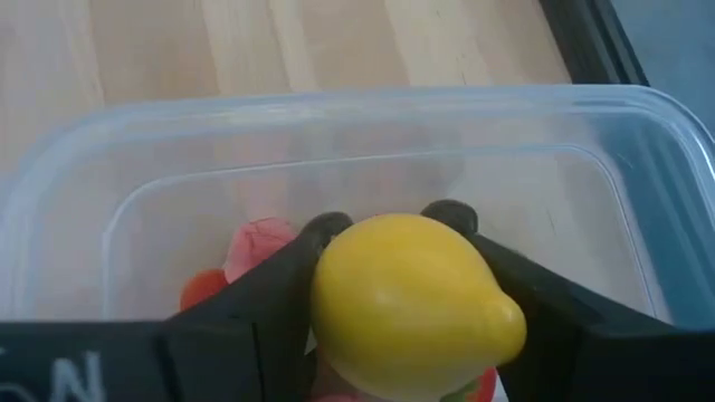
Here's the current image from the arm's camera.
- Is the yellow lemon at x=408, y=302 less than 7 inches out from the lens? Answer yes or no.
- yes
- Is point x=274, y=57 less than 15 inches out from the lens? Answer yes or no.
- yes
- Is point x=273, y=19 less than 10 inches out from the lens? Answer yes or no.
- yes
